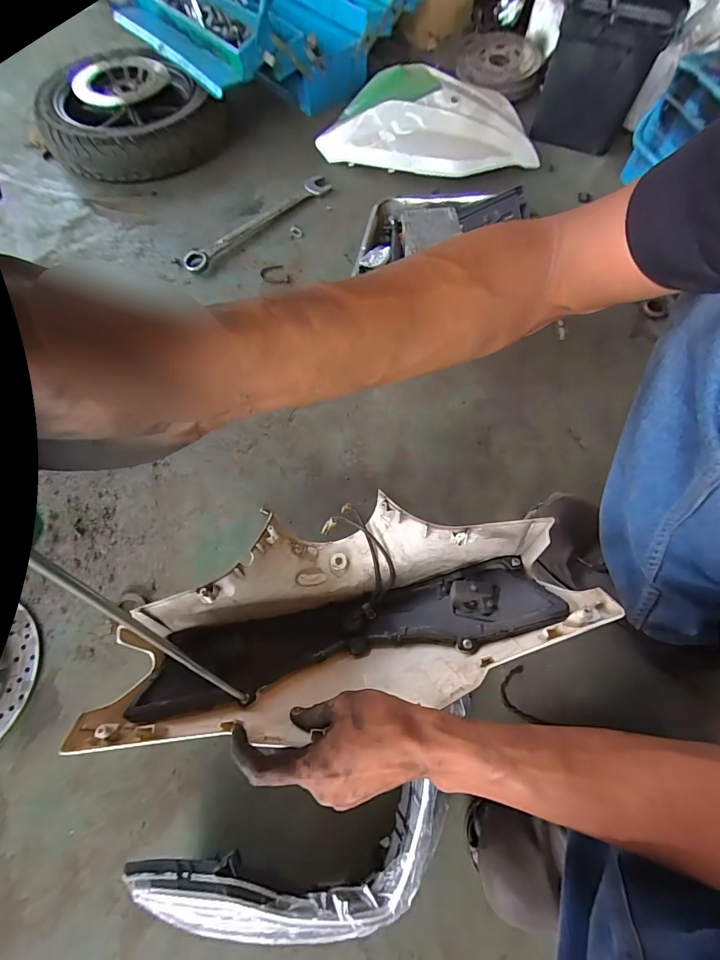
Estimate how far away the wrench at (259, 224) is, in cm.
85.1
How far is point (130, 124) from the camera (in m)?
0.877
